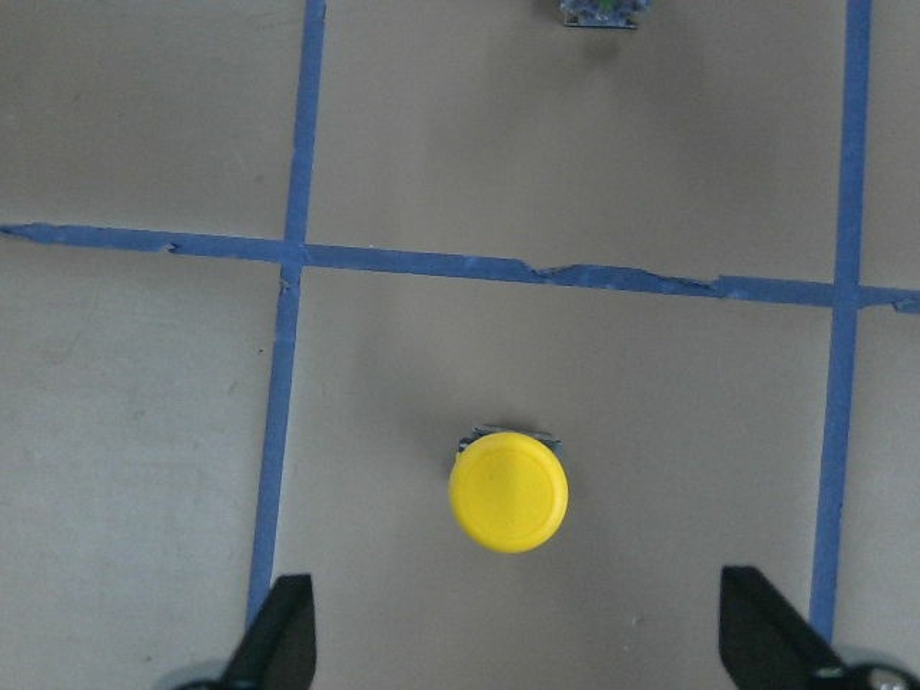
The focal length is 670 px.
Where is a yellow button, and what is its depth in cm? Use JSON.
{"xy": [509, 488], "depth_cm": 24.9}
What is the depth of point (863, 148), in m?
0.275
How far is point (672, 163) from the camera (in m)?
0.284
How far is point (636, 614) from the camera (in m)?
0.280
